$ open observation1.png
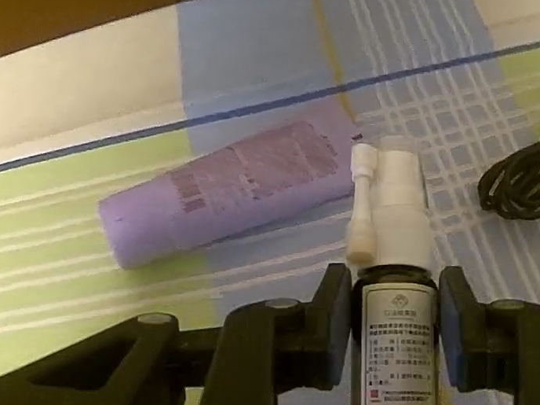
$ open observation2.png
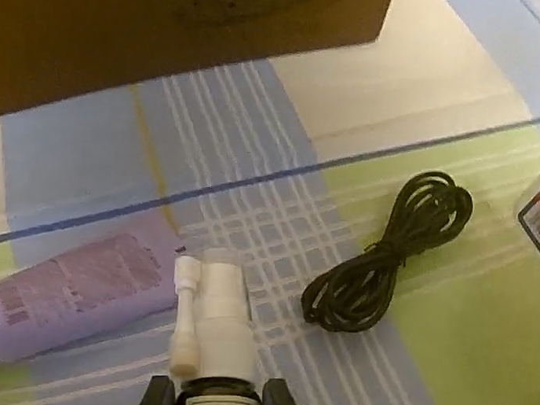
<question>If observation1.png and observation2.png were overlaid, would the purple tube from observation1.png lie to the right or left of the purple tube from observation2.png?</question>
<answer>right</answer>
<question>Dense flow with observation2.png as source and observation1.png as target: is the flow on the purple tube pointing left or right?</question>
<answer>right</answer>
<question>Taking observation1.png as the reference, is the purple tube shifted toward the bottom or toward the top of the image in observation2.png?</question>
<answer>toward the bottom</answer>
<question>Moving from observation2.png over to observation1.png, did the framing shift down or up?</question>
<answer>down</answer>
